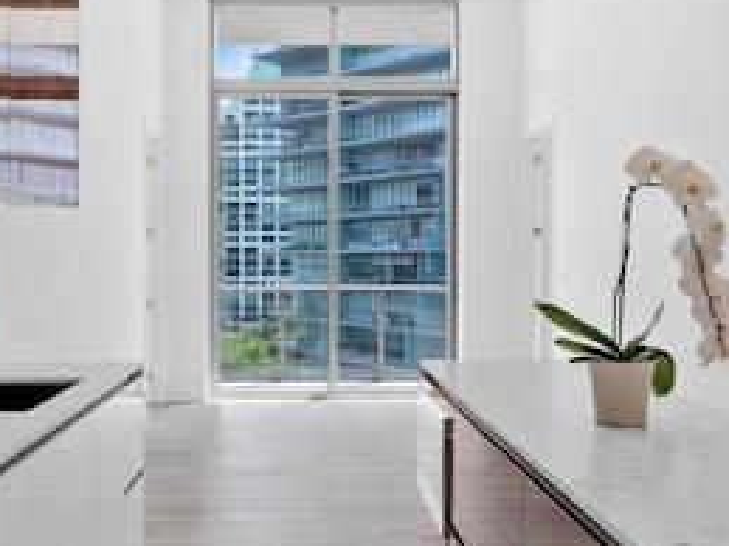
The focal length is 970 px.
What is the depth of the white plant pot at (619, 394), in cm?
208.6
